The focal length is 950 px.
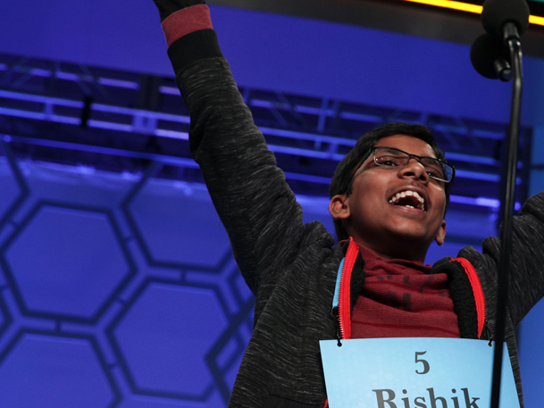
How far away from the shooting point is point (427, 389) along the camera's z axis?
128 cm

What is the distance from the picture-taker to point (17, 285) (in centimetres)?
513

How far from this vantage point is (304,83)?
12.7ft

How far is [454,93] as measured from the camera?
3.73 metres

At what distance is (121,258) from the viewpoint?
206 inches

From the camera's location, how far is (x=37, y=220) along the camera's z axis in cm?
524

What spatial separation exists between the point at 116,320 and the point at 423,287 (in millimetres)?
3881

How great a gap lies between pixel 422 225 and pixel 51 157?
421cm

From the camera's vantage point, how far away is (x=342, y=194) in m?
1.62

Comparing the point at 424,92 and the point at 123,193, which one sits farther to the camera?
the point at 123,193

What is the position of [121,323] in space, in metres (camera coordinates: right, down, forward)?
(-0.80, 0.64, 5.10)

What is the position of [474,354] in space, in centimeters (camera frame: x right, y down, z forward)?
(28, 21, 131)

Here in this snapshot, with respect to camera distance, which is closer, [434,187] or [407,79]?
[434,187]

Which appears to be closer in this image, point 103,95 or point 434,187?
point 434,187

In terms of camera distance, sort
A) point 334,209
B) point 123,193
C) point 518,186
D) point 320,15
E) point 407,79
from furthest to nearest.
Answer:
point 123,193 → point 518,186 → point 407,79 → point 320,15 → point 334,209

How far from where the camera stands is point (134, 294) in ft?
16.9

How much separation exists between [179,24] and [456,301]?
1.97 ft

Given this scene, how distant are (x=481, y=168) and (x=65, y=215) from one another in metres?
2.28

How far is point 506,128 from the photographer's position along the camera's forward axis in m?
4.68

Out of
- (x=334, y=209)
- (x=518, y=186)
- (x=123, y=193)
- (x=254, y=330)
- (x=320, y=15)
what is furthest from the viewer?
(x=123, y=193)

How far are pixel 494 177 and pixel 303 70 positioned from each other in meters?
1.80

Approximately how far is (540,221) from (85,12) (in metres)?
2.29

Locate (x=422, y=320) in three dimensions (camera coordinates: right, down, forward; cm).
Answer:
(22, 17, 135)
